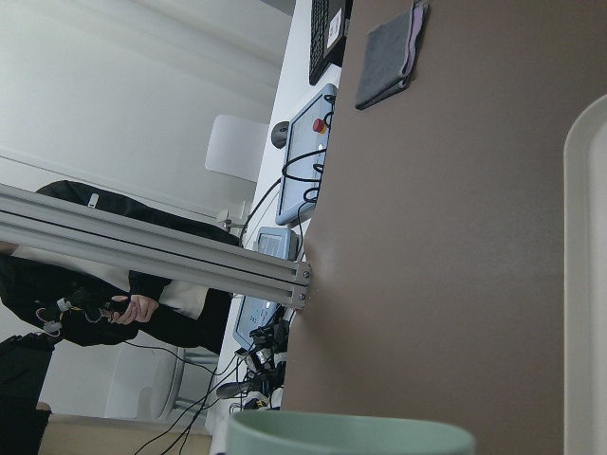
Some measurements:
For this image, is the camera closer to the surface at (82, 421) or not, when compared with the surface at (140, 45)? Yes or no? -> Yes
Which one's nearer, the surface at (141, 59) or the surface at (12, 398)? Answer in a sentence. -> Of the two, the surface at (141, 59) and the surface at (12, 398), the one nearest the camera is the surface at (12, 398).
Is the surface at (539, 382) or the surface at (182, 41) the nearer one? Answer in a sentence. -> Of the surface at (539, 382) and the surface at (182, 41), the shallower in depth is the surface at (539, 382).
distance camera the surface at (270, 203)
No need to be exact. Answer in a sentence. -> From the lens, the surface at (270, 203) is about 1.2 m away.
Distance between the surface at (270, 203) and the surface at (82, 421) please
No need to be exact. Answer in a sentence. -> Measured in 3D, the distance from the surface at (270, 203) to the surface at (82, 421) is 0.7 m.
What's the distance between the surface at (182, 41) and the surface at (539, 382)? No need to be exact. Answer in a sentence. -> The direct distance between the surface at (182, 41) and the surface at (539, 382) works out to 2.5 m.
